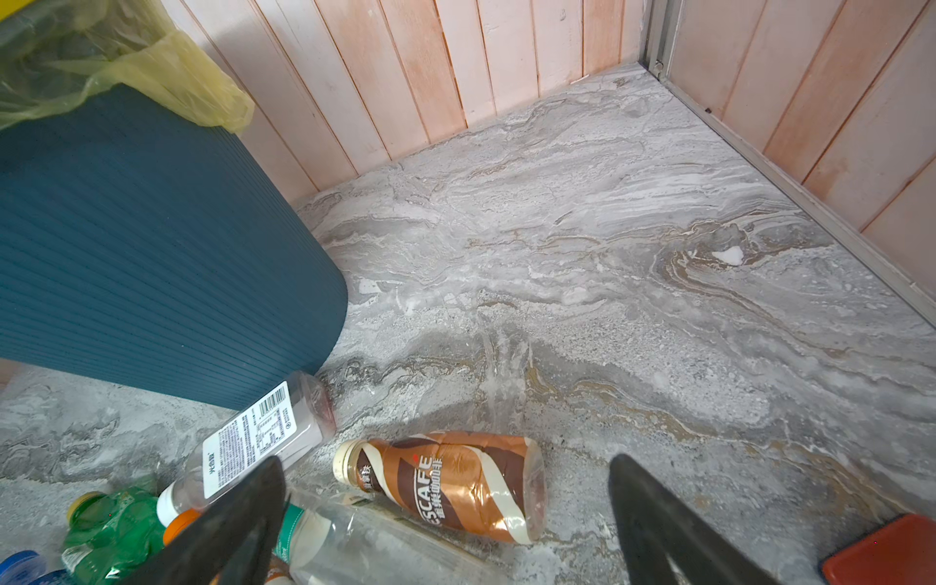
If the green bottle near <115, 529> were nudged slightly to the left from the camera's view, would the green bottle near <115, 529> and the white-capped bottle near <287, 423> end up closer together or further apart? further apart
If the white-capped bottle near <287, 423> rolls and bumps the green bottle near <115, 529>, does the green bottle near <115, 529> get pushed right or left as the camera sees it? left
